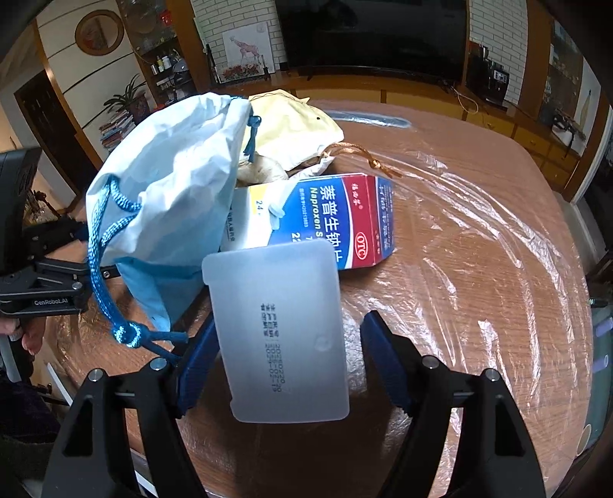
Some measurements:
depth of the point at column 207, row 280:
9 cm.
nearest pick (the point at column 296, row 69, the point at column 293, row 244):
The point at column 293, row 244.
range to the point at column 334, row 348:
9 cm.
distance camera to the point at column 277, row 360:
9 cm.
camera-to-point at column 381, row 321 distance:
10 cm.
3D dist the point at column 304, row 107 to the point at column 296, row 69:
161 cm.
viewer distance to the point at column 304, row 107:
18 cm.
